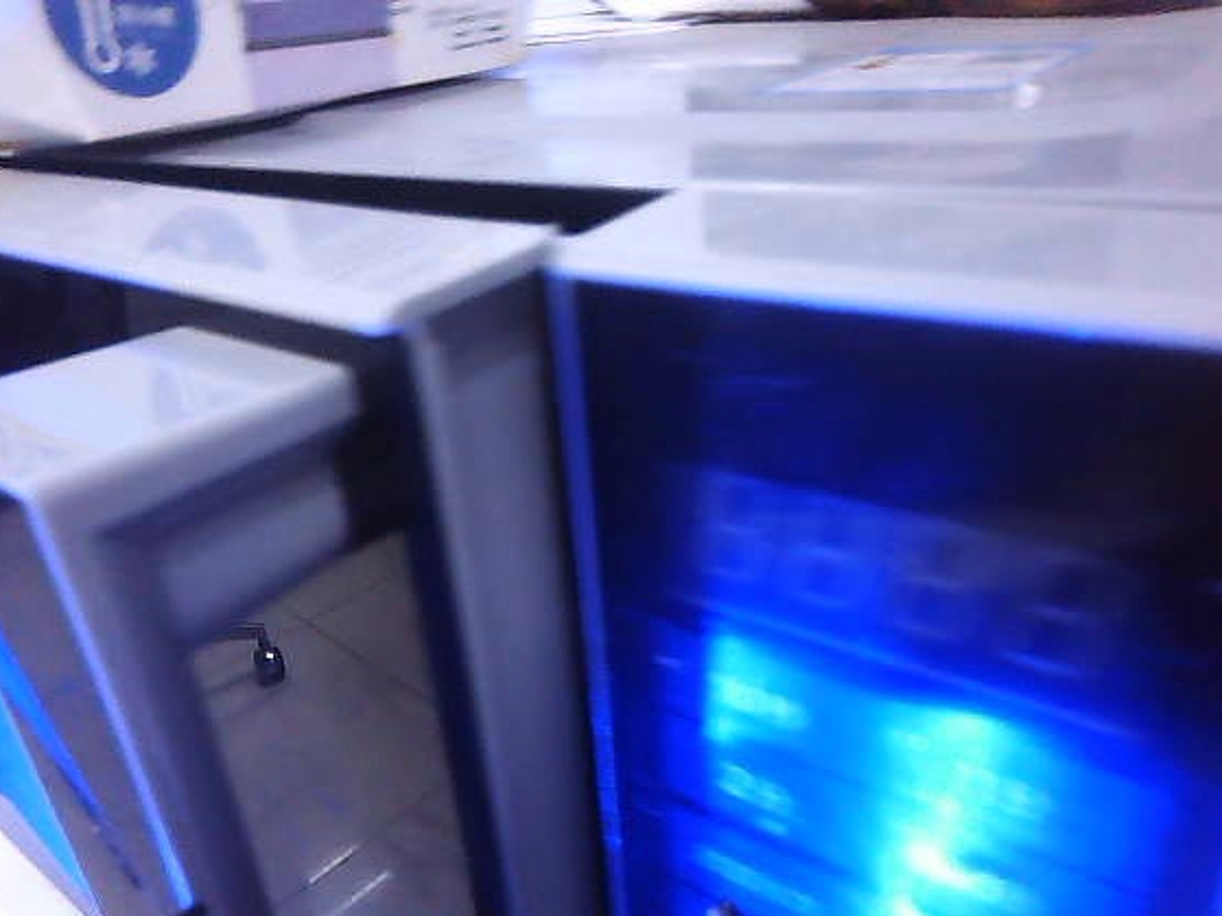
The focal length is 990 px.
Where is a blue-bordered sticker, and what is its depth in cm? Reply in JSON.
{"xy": [134, 44], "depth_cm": 19.1}
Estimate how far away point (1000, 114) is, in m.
0.149
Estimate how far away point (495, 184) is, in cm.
14.6
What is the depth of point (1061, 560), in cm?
9.1
